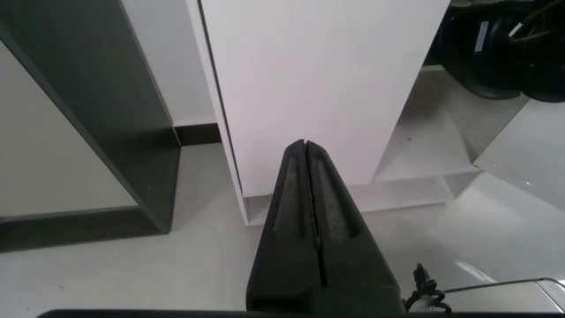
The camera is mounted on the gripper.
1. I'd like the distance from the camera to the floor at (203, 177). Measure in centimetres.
Close to 77.1 centimetres.
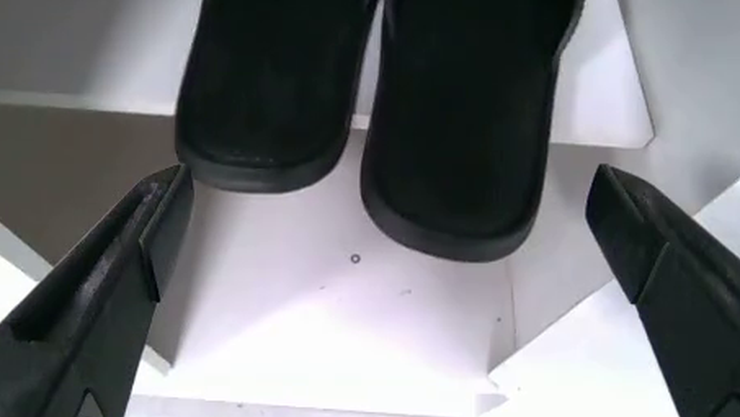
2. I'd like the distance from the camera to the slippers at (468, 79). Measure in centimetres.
Close to 22.8 centimetres.
